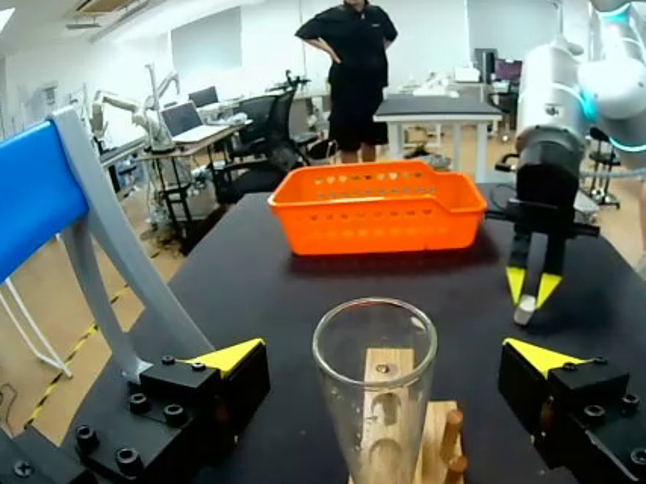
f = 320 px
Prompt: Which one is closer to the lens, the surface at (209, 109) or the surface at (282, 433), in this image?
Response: the surface at (282, 433)

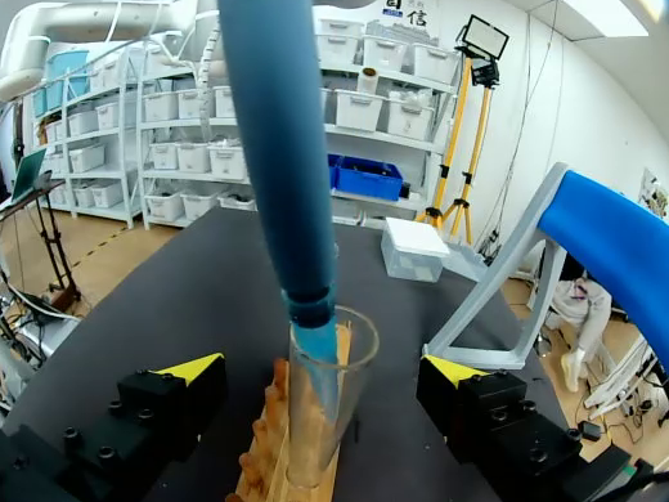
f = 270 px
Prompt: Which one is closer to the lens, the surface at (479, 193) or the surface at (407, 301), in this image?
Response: the surface at (407, 301)

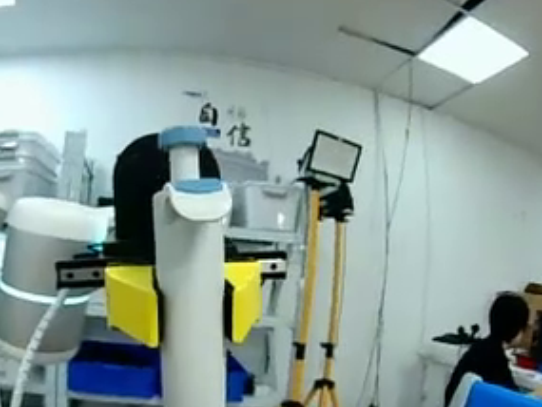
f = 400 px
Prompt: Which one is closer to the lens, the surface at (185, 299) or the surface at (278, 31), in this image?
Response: the surface at (185, 299)

